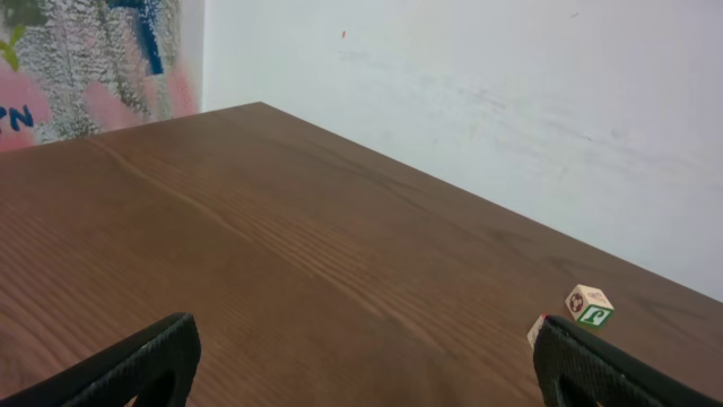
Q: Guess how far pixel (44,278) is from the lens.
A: 28.5 centimeters
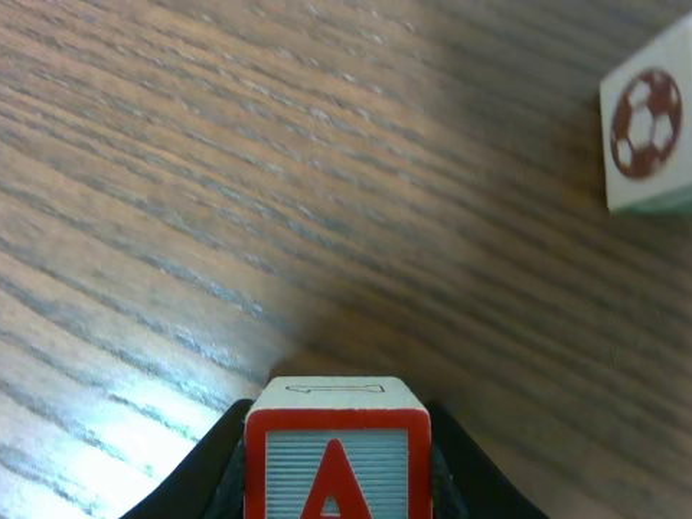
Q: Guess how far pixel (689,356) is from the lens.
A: 10.8 centimeters
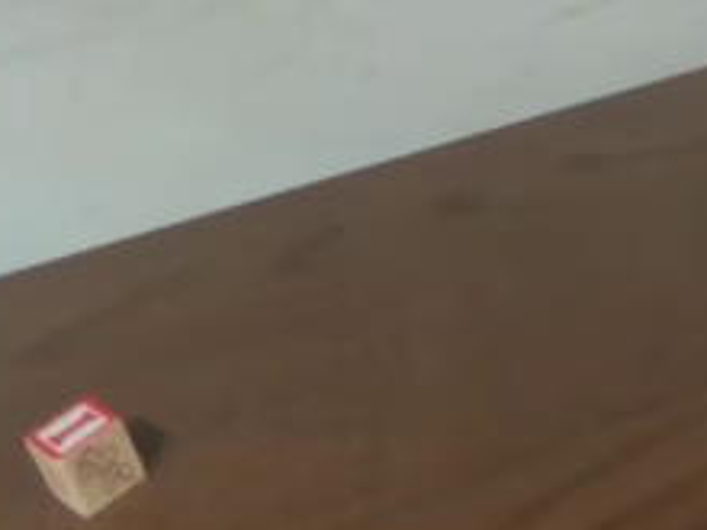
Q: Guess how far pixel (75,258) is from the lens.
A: 62.9 centimeters
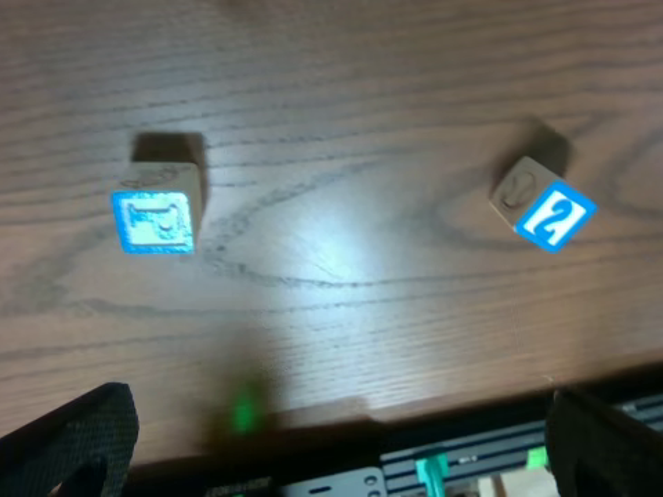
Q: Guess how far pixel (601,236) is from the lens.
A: 25.1 centimeters
